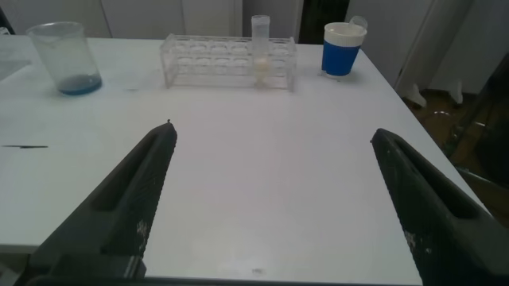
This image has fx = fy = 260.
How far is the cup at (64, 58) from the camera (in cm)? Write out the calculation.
Real size ≈ 12.0 cm
Opposite edges: (52, 23), (77, 94)
Apparent size = √((77 - 52)² + (94 - 23)²) = 75 px
Depth = focal length × real size / apparent size = 260 × 12.0 / 75 = 41.6 cm
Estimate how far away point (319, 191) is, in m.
0.306
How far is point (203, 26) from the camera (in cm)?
122.9
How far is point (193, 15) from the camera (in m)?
1.254
